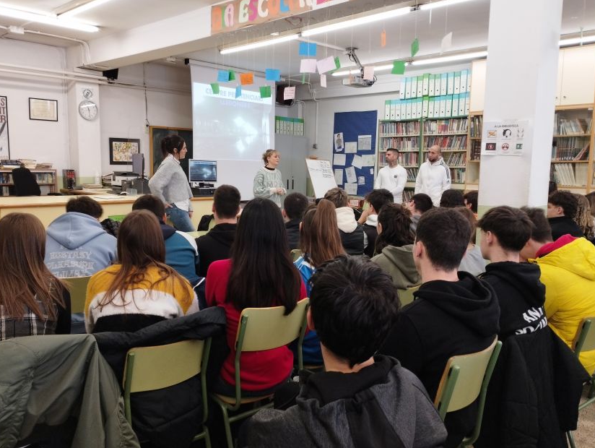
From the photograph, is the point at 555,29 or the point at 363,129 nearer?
the point at 555,29

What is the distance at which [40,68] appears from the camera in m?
7.79

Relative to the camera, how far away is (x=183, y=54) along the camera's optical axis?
26.3 feet

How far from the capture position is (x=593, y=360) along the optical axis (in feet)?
7.27

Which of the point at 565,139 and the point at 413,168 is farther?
the point at 413,168

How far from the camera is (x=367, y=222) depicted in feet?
12.9

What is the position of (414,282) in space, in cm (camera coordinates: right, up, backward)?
(62, -31, -250)

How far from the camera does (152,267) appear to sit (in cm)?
190

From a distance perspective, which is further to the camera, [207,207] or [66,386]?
[207,207]

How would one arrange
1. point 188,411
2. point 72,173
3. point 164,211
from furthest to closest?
point 72,173 > point 164,211 > point 188,411

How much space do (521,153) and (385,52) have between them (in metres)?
5.32

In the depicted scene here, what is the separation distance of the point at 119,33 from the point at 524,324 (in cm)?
732

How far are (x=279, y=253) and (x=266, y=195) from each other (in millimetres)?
4034

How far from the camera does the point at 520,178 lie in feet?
11.4

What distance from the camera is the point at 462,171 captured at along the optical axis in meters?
7.89

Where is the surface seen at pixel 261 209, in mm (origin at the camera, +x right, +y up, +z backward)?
(-154, 62, -1997)

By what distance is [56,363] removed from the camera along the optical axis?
4.17 feet

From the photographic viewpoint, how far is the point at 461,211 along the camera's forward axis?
2015 millimetres

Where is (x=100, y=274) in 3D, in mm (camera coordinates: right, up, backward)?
(-785, -200, -1885)

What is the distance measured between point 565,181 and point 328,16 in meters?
4.01

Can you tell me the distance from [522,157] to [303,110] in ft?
26.5

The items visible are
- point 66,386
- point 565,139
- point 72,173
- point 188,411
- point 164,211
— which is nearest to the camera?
point 66,386

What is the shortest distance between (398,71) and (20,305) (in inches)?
155
